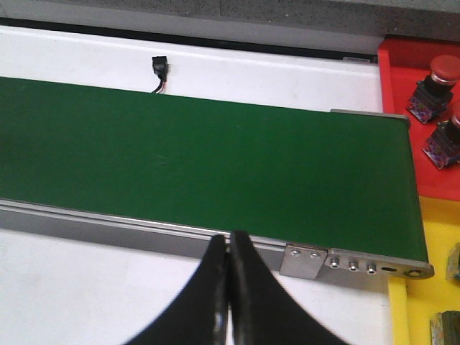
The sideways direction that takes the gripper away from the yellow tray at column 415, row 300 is left.
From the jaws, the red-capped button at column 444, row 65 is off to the right as seen in the photo.
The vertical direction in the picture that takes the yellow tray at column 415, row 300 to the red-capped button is up.
